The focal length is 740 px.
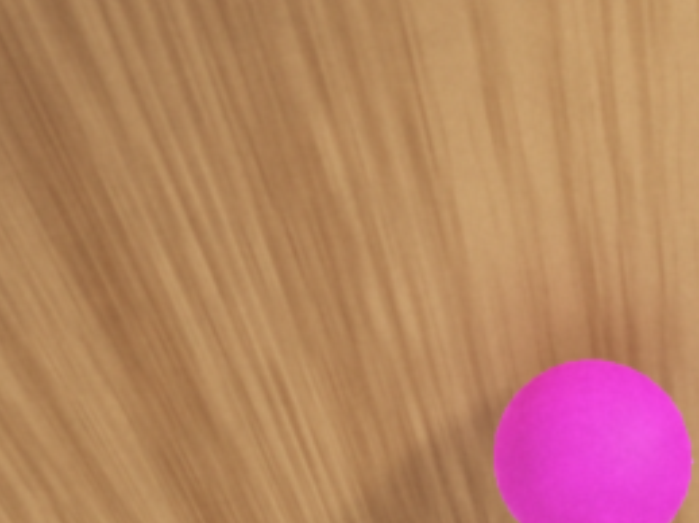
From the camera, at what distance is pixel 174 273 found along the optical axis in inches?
9.30

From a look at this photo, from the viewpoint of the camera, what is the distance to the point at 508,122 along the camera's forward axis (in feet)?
0.648

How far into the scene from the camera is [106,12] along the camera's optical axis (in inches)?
8.22

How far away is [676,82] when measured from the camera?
185 mm

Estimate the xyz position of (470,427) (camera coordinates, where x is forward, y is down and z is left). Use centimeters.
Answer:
(23.8, 5.5, -4.1)

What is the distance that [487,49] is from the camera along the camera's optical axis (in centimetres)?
19.2

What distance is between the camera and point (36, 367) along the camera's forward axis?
0.261 m

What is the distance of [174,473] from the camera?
0.270 meters

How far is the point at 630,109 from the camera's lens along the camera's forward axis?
19.0 centimetres

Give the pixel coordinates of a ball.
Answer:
(592, 459)
